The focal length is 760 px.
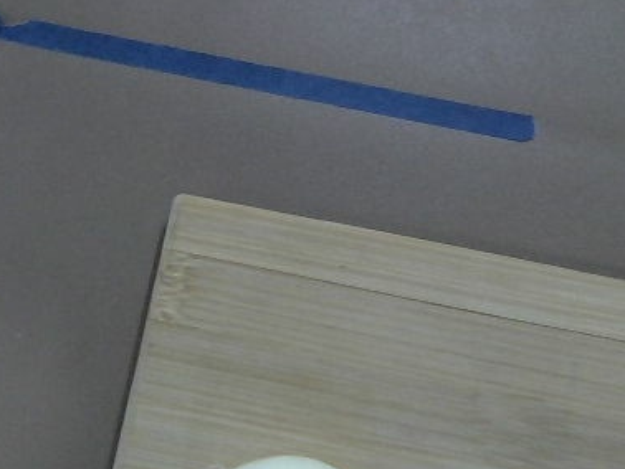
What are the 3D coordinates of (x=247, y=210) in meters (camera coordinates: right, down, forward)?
(-0.021, -0.008, 0.250)

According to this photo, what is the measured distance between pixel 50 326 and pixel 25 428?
34mm

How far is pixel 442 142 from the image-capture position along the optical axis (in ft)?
0.901

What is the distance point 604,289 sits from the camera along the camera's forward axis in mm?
257

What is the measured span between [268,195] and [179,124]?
41 mm

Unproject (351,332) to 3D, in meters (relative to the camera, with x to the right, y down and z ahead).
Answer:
(0.012, 0.031, 0.247)

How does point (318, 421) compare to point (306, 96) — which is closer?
point (318, 421)

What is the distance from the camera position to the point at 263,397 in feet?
0.794

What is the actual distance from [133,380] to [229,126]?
0.093 meters

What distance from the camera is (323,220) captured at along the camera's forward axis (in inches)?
10.52

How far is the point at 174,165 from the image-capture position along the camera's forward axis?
0.870 feet

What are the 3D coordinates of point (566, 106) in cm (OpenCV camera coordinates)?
(9.0, -4.6, 28.0)

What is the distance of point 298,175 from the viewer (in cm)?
26.8

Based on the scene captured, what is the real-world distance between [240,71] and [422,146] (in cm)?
7.0

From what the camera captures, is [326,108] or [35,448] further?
[326,108]

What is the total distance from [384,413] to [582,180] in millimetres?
109

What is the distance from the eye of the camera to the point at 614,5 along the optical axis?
0.940ft

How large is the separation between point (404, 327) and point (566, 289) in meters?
0.054

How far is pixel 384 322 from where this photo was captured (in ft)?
0.816

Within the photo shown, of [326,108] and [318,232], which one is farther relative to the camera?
[326,108]

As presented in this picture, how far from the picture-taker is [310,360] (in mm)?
245
